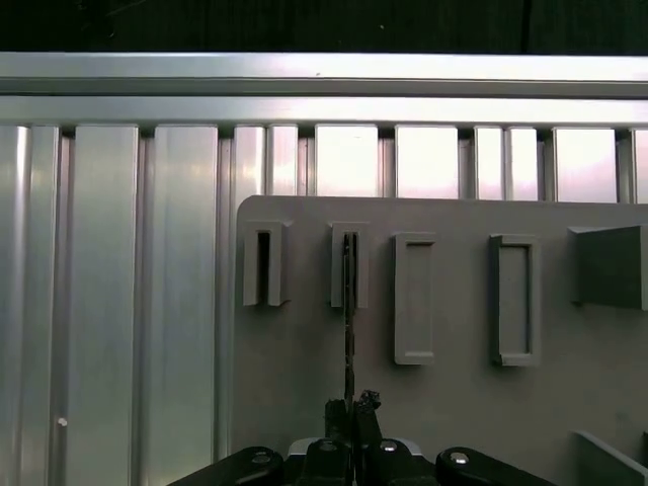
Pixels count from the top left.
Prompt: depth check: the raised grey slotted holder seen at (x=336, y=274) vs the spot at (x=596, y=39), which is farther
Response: I'd go with the spot at (x=596, y=39).

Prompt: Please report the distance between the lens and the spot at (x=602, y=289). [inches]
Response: I'd estimate 6.7 in.

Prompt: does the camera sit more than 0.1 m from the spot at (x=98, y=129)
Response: yes

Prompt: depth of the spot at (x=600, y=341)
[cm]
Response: Close to 18.8 cm.

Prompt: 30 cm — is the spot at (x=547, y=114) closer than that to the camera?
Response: yes

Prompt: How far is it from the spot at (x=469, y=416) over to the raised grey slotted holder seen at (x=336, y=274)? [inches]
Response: Roughly 3.6 in.

